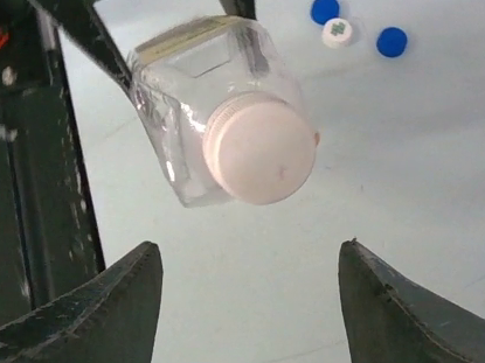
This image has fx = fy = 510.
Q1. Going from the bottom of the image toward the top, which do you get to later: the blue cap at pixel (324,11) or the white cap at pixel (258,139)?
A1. the blue cap

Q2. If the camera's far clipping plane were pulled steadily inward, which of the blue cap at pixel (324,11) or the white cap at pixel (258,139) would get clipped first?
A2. the blue cap

